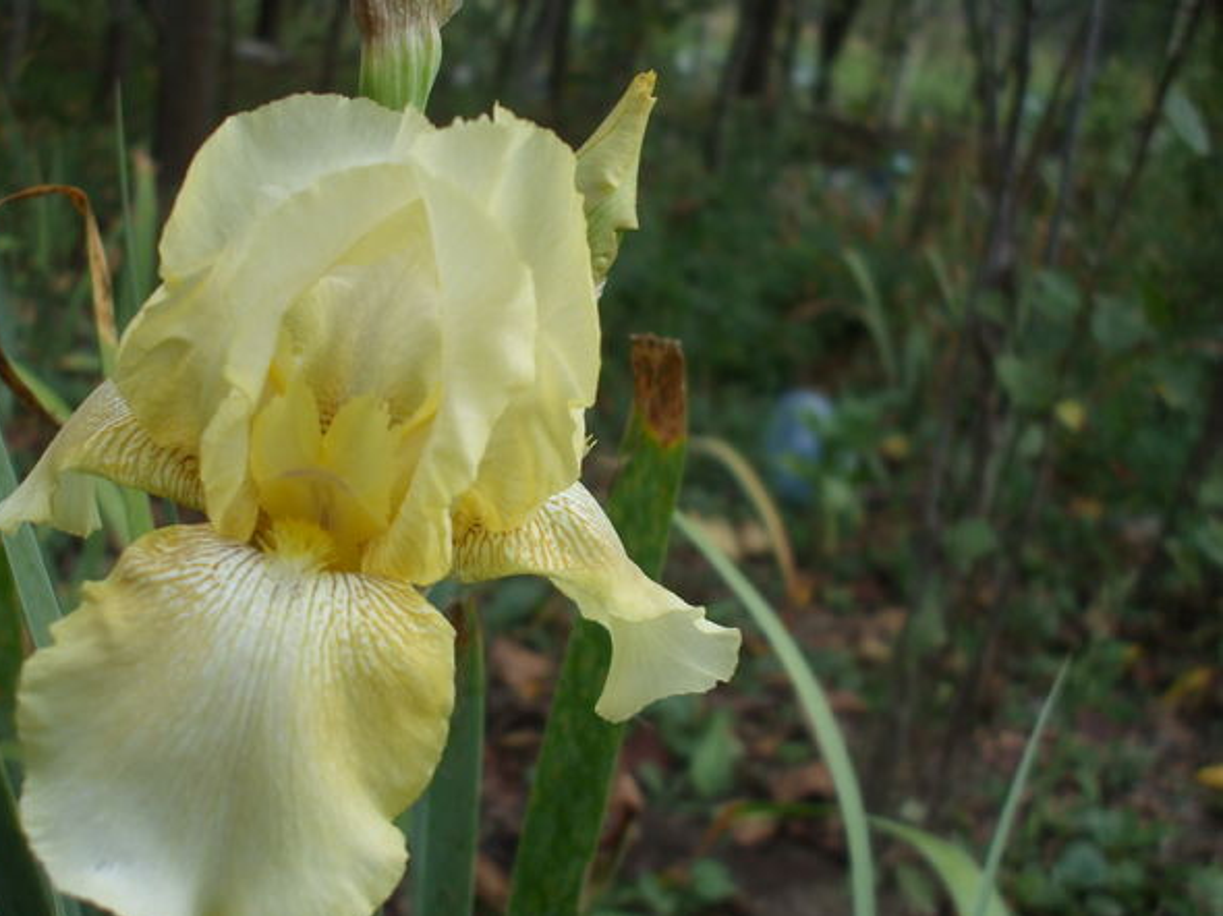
The yellow iris flower at (324, 508) has a depth from the camera of 34 cm.
The drooping lower petal at (235, 742) has a depth from the camera of 30 cm.
